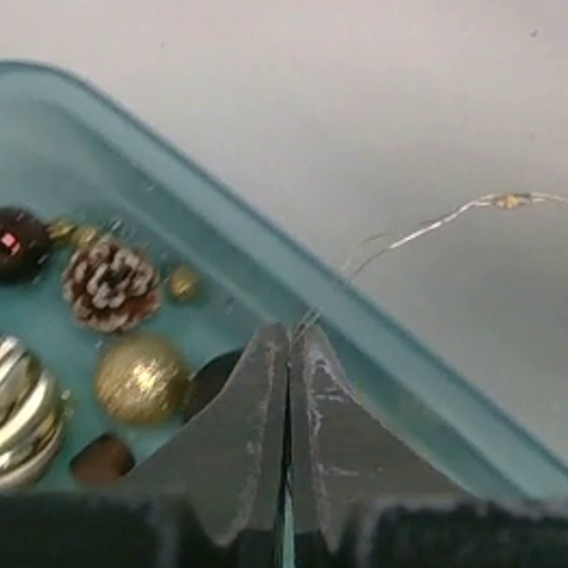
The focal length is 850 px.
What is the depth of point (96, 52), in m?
0.426
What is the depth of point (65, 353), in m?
0.368
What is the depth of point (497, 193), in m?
0.351
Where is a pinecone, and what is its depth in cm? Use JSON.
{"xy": [109, 279], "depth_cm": 34.8}
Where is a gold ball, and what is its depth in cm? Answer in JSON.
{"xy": [143, 379], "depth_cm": 33.2}
